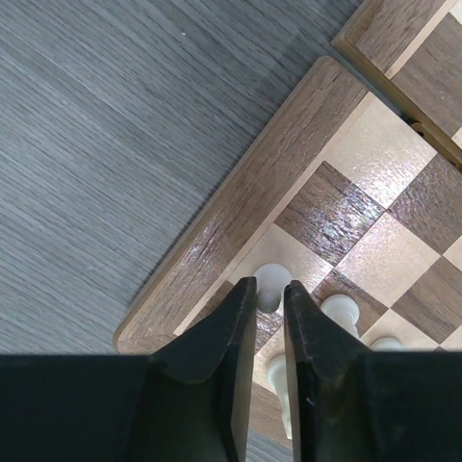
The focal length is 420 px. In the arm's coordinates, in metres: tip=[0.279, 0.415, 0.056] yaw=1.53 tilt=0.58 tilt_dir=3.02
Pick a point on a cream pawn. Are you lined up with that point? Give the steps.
Cream pawn: at (272, 275)
Spot straight below the gripper: (266, 281)
Gap right in the picture ≈ 0.003 m
Gap up in the picture ≈ 0.001 m
Picture right, in the arm's axes = (cos(yaw), sin(yaw)) = (cos(1.53), sin(1.53)) = (0.041, 0.999)
Picture up, in the arm's axes = (-sin(yaw), cos(yaw)) = (-0.999, 0.041)
Move = gap right × picture right + gap up × picture up = 0.003 × (0.041, 0.999) + 0.001 × (-0.999, 0.041) = (-0.001, 0.003) m
New position = tip + move = (0.279, 0.415) + (-0.001, 0.003) = (0.278, 0.418) m
Distance to move = √((-0.001)² + 0.003²) = 0.003 m
Lined up (within 0.02 m)? 0.003 < 0.02, so yes
